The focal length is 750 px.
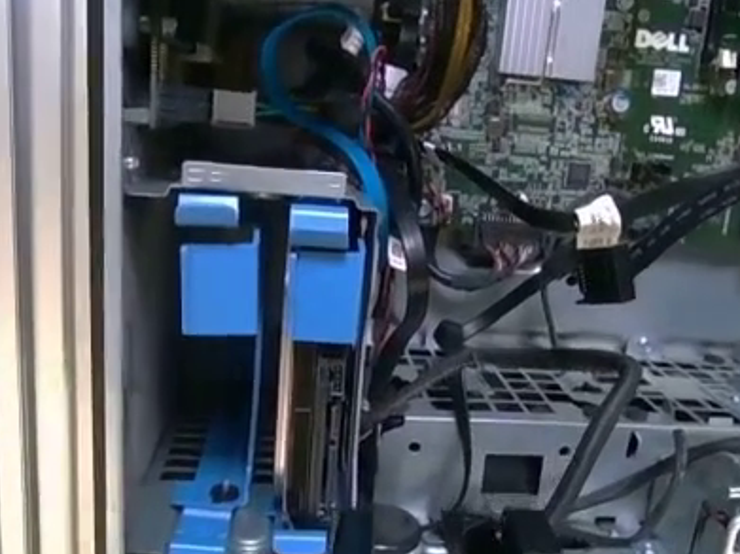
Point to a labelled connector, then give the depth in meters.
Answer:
(600, 252), 0.178 meters

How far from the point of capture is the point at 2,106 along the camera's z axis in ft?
1.118

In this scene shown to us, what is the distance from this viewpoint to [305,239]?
0.203 meters

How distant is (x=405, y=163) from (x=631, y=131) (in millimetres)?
138

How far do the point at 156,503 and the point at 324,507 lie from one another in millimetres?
62

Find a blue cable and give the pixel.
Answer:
(352,150)

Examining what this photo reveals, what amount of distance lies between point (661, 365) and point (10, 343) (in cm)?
32.2

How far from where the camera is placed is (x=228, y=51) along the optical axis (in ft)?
0.851

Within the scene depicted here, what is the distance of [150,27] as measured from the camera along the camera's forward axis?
0.676 ft

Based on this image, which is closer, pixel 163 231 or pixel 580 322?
pixel 163 231

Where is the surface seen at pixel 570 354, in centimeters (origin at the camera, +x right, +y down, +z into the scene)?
(9.8, 3.8, 36.2)

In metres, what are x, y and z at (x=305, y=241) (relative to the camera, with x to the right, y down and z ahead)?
(-0.017, -0.010, 0.203)

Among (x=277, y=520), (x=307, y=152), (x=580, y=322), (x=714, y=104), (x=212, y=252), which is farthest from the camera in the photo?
(x=580, y=322)

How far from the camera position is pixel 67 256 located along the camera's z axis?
14.13 inches

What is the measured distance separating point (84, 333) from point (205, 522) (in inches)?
6.44

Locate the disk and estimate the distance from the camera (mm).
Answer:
[324,413], 224 mm

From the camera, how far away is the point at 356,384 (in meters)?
0.229

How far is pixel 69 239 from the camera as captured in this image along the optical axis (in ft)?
1.172

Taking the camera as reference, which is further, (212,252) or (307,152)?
(307,152)

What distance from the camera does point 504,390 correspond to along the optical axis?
12.56 inches
